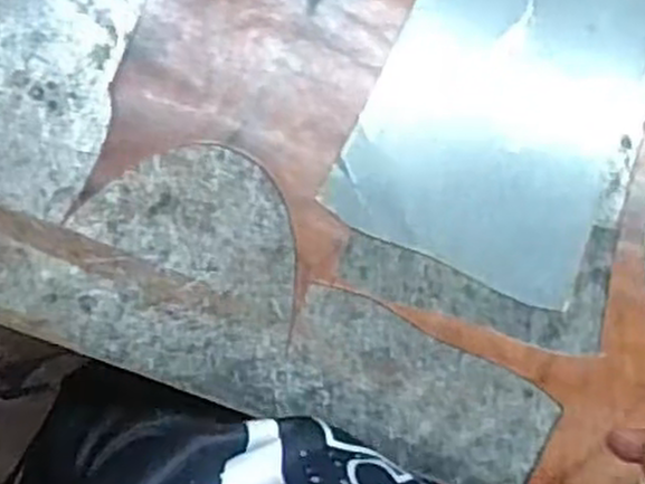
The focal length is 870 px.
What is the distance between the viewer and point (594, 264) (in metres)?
0.55

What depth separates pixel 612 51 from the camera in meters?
0.55

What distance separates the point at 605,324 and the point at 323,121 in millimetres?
216

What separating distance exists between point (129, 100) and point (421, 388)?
242mm

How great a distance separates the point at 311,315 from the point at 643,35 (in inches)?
10.79

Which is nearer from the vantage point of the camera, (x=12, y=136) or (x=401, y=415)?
(x=12, y=136)

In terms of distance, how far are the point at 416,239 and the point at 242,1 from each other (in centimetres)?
17.4

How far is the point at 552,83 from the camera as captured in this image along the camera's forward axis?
543 millimetres

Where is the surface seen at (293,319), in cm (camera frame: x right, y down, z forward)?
(-1.7, 4.5, 50.6)

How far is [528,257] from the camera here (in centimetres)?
54.4

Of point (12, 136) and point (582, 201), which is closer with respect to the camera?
point (12, 136)

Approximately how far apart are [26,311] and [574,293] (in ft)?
1.07

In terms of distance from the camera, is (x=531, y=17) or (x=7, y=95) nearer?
(x=7, y=95)

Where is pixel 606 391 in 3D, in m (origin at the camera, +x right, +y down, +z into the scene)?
(0.172, 0.091, 0.547)

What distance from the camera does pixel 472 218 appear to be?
53.6 centimetres

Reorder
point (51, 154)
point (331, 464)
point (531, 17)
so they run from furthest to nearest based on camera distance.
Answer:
point (531, 17) > point (51, 154) > point (331, 464)

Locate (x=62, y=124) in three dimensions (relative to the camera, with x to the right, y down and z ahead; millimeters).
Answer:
(-147, -66, 476)

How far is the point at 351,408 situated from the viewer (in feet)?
1.68

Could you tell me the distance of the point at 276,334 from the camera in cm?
50.4

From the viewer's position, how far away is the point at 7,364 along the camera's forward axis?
1.32 metres

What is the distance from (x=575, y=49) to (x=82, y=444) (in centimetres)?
38.8

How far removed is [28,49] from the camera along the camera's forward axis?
0.47 metres

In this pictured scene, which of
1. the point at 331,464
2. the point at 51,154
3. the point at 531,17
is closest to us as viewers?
the point at 331,464
